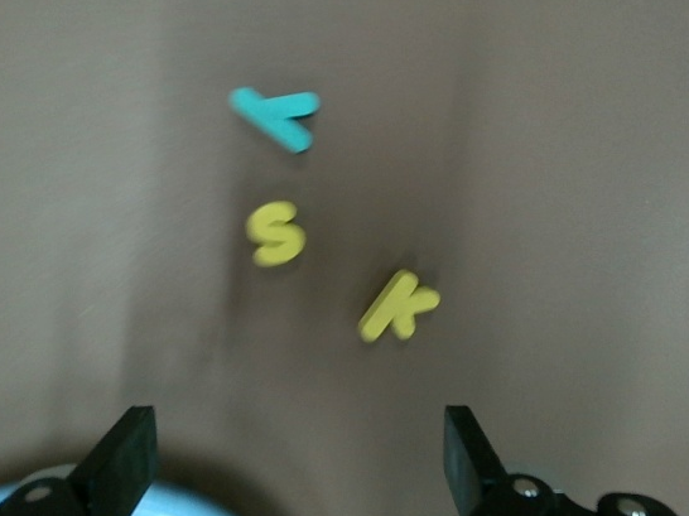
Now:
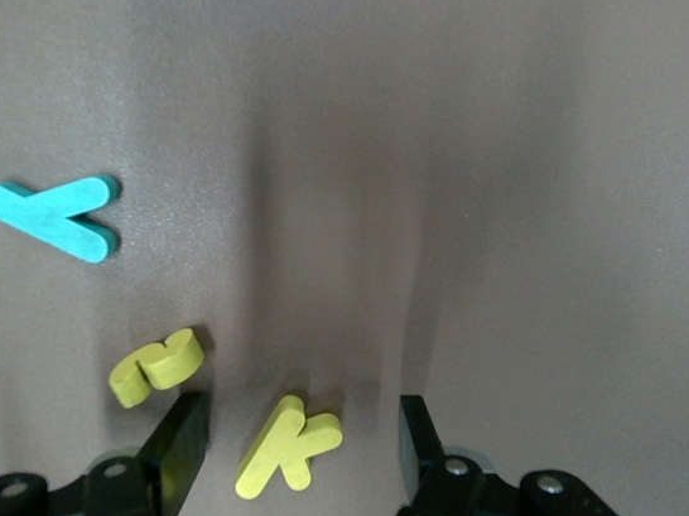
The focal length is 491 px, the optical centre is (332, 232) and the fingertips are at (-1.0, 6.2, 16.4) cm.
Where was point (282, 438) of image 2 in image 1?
[399, 296]
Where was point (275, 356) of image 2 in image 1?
[398, 238]
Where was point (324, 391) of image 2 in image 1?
[425, 270]
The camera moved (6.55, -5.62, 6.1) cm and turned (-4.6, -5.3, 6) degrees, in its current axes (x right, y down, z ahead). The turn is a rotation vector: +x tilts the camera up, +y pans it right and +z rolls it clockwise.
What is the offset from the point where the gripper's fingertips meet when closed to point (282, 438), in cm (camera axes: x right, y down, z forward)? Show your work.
In image 1: (399, 296)
Lens distortion: small
Corrected for the turn = (399, 296) rotated by (4.6, 5.3, -6) degrees = (450, 247)
Parallax in y = 247 - 438 = -191 px
Pixels from centre = 247 - 232 = 15 px
Depth = (focal length * move down - pixels from centre * move ahead) / parallax = (491 * (-5.62) - 15 * 6.1) / (-191) = (-2759.42 - 91.5) / (-191) = -2850.92 / (-191) = 14.9 cm
Right of the camera = (x - centre x) * depth / focal length = (282 - 332) * 14.9 / 491 = -1.5 cm
Down from the camera = (y - centre y) * depth / focal length = (438 - 232) * 14.9 / 491 = 6.3 cm
Offset = (right, down, depth) - fingertips = (-1.5, 6.3, 14.9) - (-1.0, 6.2, 16.4) = (-0.5, 0.1, -1.5) cm
Between the fingers? yes
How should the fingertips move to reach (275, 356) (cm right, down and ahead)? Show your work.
In image 1: (398, 238)
Lens distortion: small
Corrected for the turn = (398, 238) rotated by (4.6, 5.3, -6) degrees = (443, 189)
Parallax in x = 443 - 275 = 168 px
Pixels from centre = 443 - 332 = 111 px
Depth = (focal length * move right - pixels from centre * move ahead) / parallax = (491 * 6.55 - 111 * 6.1) / 168 = (3216.05 - 677.1) / 168 = 2538.95 / 168 = 15.1 cm
Right of the camera = (x - centre x) * depth / focal length = (275 - 332) * 15.1 / 491 = -1.8 cm
Down from the camera = (y - centre y) * depth / focal length = (356 - 232) * 15.1 / 491 = 3.8 cm
Offset = (right, down, depth) - fingertips = (-1.8, 3.8, 15.1) - (-1.0, 6.2, 16.4) = (-0.8, -2.4, -1.3) cm
Between the fingers? no
